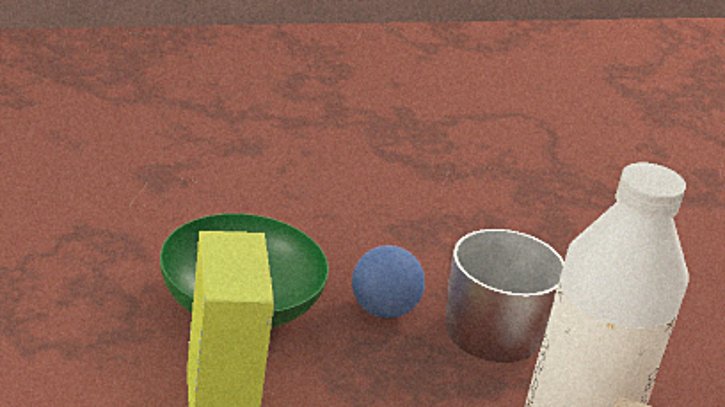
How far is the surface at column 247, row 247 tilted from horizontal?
About 0 deg.
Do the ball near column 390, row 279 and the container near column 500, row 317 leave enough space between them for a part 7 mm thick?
Yes.
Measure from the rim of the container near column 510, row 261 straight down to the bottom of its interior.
About 46 mm.
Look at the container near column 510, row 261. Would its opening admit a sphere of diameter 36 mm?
Yes.
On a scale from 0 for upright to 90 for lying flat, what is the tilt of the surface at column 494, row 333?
About 5 deg.
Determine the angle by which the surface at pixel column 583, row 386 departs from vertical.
About 0 deg.
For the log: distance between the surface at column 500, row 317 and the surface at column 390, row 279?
About 66 mm.
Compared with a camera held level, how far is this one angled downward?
About 33 deg.
